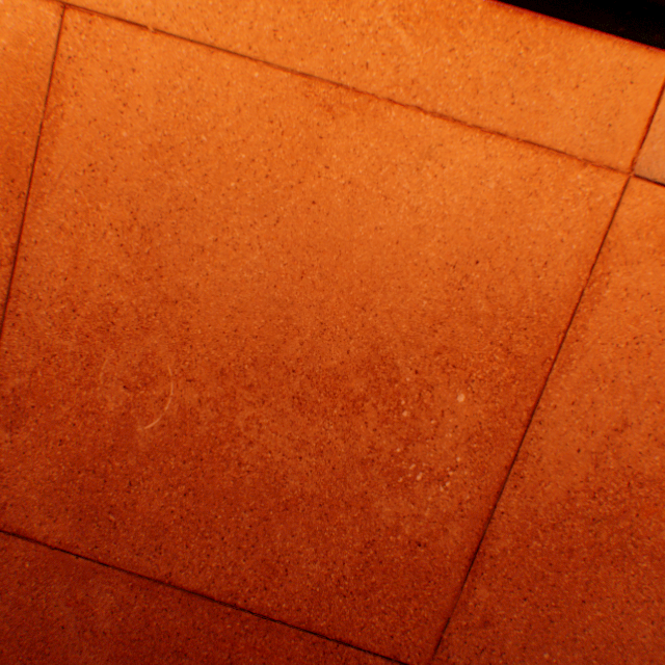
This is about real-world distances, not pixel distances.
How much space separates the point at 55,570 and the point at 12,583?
0.15m

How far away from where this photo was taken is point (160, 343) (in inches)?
36.7

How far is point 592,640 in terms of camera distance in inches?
37.7

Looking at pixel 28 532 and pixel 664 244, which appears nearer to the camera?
pixel 664 244

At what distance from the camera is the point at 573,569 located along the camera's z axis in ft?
3.08

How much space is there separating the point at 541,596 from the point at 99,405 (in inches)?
54.6

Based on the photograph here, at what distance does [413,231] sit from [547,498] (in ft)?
2.69

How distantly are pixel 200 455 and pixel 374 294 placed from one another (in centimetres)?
68

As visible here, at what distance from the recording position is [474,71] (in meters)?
0.81

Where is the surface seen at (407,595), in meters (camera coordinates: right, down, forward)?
(0.22, 0.77, 0.97)

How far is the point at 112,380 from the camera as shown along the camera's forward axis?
37.5 inches

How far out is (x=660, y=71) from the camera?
793mm

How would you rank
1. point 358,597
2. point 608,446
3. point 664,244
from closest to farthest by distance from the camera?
1. point 664,244
2. point 608,446
3. point 358,597

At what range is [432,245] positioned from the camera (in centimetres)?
86

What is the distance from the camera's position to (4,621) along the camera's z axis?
106 centimetres

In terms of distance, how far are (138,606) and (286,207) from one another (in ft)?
4.19

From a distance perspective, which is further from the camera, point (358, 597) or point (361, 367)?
point (358, 597)

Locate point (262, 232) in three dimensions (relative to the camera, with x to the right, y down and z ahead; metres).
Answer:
(-0.19, -0.27, 0.88)

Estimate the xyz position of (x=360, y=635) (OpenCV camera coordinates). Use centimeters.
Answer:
(8, 91, 100)

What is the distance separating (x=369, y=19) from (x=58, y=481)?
1528 millimetres

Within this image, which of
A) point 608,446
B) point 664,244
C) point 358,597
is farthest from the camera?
point 358,597

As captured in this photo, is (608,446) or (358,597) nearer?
(608,446)

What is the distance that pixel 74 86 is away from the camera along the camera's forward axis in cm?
87
